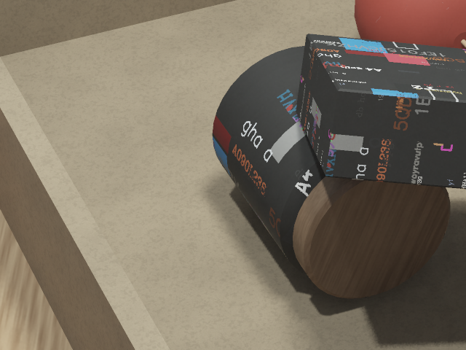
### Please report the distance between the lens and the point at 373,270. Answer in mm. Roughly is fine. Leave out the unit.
785

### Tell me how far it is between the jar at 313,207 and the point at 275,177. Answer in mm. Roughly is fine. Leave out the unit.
29

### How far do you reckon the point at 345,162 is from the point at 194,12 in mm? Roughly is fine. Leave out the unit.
311

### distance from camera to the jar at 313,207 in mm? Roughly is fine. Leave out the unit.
758

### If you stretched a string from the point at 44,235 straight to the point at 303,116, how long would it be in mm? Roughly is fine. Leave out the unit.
123

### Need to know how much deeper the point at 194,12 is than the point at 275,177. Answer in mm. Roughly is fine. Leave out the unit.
214

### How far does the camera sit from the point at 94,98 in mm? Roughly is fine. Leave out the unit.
928

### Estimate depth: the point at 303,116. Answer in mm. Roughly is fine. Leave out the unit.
765

